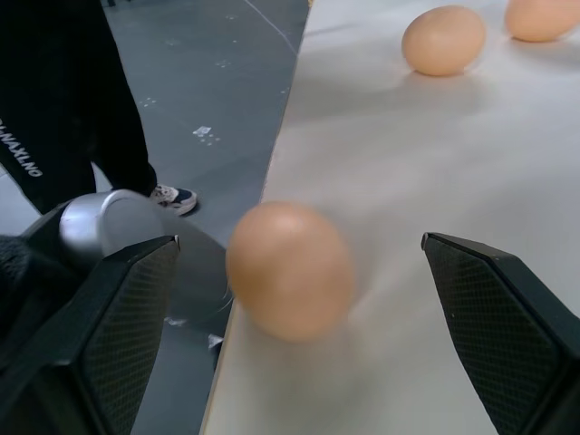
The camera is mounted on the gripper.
Looking at the picture, what's the actual width of the edge egg (centimetres)? Roughly is fine. ~4 centimetres
